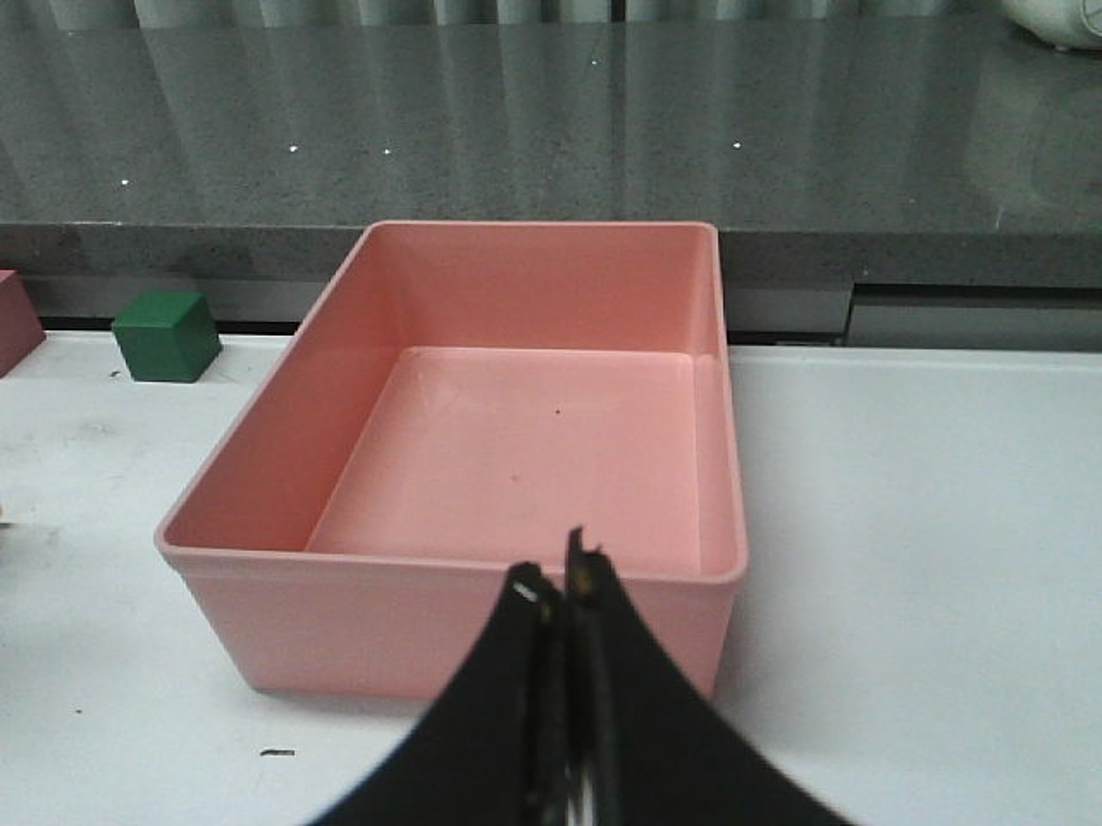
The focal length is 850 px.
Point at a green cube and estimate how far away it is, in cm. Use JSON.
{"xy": [166, 334], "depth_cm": 60.9}
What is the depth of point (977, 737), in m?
0.380
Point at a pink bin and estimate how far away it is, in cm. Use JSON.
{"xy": [491, 388], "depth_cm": 60.2}
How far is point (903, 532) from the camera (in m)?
0.480
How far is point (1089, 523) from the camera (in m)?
0.479
